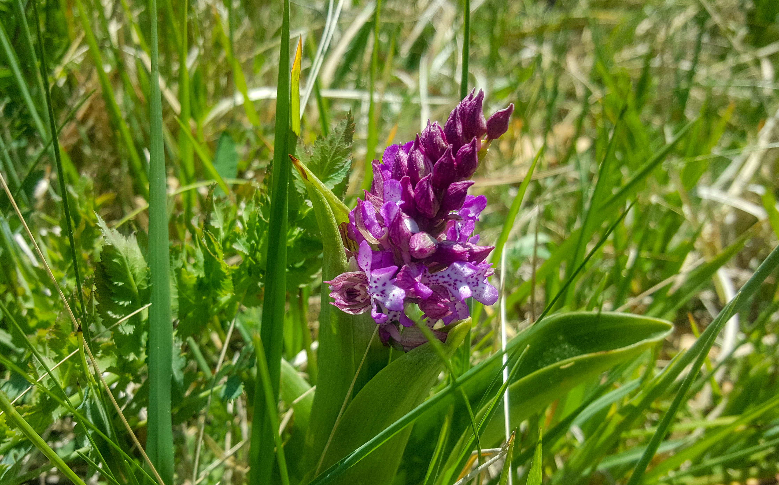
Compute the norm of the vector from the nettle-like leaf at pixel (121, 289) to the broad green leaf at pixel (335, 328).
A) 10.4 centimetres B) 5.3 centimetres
B)
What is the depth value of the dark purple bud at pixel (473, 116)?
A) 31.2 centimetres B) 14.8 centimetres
B)
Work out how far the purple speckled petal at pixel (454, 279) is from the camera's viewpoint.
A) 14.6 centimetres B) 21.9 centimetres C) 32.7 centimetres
A)
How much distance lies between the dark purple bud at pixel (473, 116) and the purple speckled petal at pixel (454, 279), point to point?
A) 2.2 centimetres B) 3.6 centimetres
B)
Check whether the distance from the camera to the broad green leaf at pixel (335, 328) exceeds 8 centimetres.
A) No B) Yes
B)
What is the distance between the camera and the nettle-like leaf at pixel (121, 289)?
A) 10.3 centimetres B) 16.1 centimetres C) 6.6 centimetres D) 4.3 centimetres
B)
